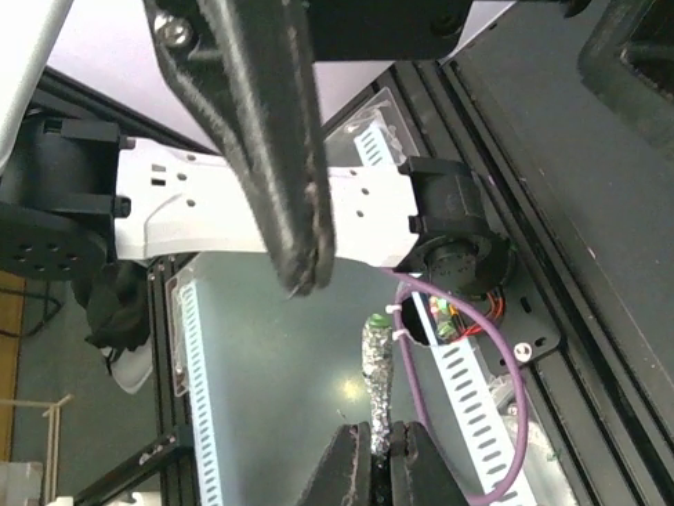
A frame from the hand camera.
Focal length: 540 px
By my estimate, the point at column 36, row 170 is 0.30 metres from the camera.
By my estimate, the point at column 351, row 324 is 0.60 metres from the camera.
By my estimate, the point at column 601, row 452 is 0.39 metres from the camera.
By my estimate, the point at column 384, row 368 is 0.09 metres from the camera.
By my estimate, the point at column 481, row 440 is 0.46 metres from the camera.
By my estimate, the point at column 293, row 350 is 0.65 metres from the camera.
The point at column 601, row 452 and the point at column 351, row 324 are 0.29 metres apart.
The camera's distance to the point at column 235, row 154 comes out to 0.09 metres.
